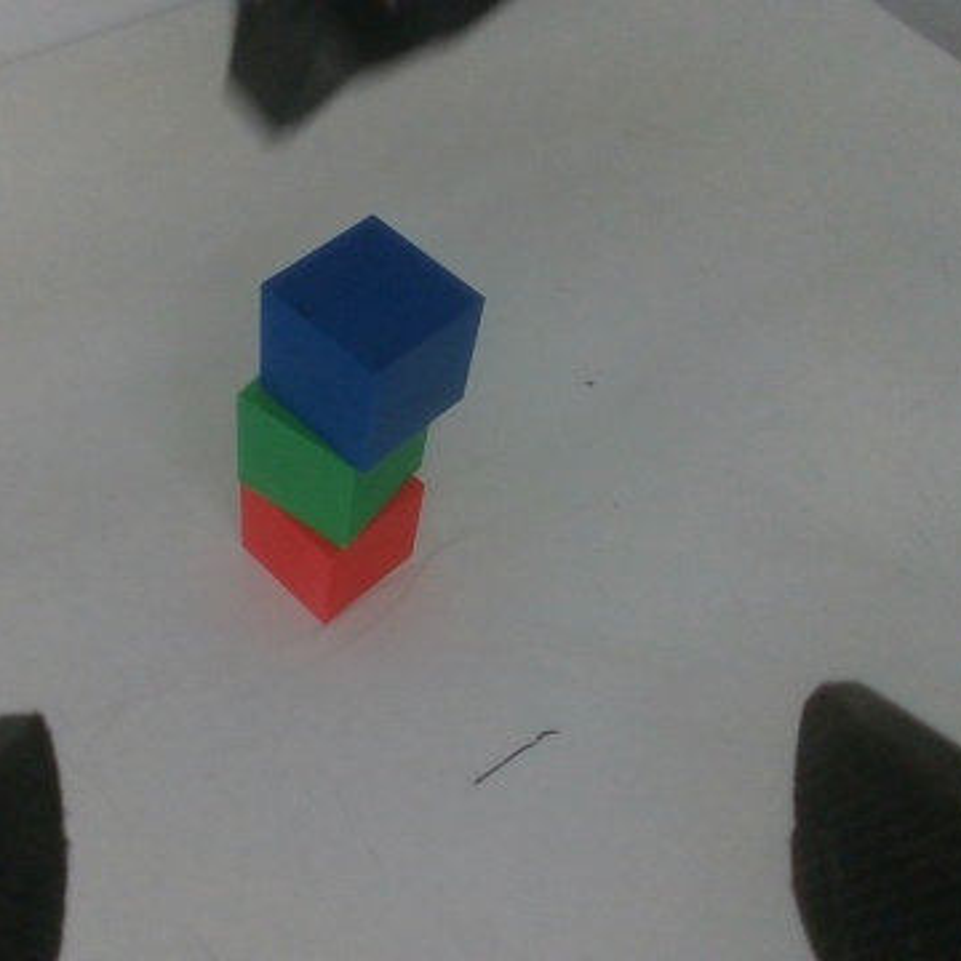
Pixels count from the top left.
Exercise: find the lateral displacement from the fingertips to the green cube @ 332,495. Answer: 1.1 in to the left, more or less.
Does the ray from the fingers go within 0.5 in of the small deep-blue plastic cube @ 367,337? True or false? Answer: false
Please estimate how far the green cube @ 332,495 lies ahead of the gripper tips along its pointing axis. Answer: The green cube @ 332,495: 11.4 in.
